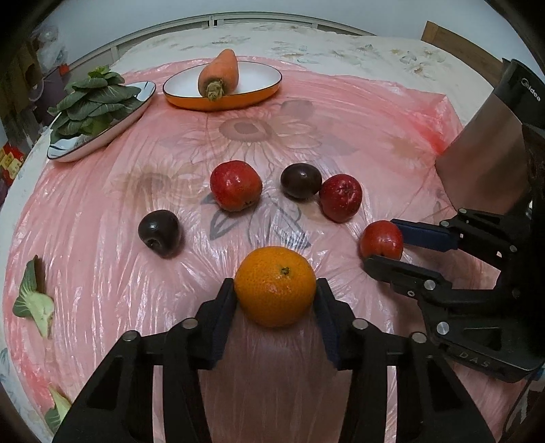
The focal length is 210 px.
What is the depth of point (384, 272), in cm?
11.6
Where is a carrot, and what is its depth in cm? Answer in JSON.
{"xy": [219, 75], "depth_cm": 18.0}
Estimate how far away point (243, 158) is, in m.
0.164
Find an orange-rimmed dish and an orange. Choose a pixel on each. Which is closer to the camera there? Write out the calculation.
Orange-rimmed dish: at (258, 90), depth ≈ 20.6 cm
Orange: at (275, 286), depth ≈ 9.5 cm
Comparison: 9.5 < 20.6
Closer: orange
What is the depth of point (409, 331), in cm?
10.9
